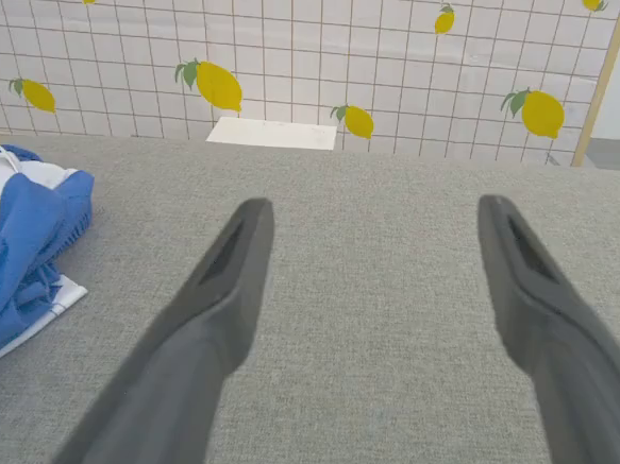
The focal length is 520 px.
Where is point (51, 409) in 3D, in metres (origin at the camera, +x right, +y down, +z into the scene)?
(-0.113, 0.077, 0.243)

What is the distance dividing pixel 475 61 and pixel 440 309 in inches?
26.97

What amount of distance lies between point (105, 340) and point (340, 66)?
713mm

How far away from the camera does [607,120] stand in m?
1.024

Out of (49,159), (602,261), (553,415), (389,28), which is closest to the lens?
(553,415)

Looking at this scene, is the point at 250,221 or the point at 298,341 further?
the point at 298,341

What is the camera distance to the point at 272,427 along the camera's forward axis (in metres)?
0.235

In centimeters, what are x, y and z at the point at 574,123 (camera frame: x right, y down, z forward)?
(48.2, -19.8, 88.8)

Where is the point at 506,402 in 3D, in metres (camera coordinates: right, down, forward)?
(0.091, 0.079, 0.241)

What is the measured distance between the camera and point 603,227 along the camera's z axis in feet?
1.155

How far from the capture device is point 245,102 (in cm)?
94.3

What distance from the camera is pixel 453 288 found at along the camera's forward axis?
298 millimetres

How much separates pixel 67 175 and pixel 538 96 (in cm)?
79.6

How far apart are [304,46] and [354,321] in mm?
691

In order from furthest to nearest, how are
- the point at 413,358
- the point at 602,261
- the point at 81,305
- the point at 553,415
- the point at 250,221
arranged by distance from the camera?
the point at 602,261 → the point at 81,305 → the point at 413,358 → the point at 250,221 → the point at 553,415

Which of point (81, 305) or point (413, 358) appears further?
point (81, 305)

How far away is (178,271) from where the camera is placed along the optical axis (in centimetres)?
30.9

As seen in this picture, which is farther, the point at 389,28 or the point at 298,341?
the point at 389,28

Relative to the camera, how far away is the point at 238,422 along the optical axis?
0.237 metres

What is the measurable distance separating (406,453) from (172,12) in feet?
2.722

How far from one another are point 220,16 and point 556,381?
2.913 ft

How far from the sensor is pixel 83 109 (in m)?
0.993

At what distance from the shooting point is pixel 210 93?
94.1 centimetres
